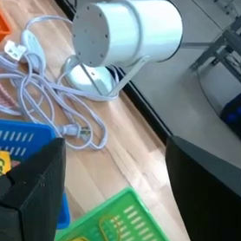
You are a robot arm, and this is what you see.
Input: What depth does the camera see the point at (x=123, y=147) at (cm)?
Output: 45.2 cm.
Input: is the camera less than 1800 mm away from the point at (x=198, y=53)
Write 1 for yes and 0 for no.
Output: 0
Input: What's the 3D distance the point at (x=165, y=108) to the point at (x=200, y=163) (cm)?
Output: 227.6 cm.
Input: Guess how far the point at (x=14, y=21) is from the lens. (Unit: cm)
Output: 48.4 cm.
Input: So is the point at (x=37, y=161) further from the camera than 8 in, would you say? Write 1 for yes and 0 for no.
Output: 0
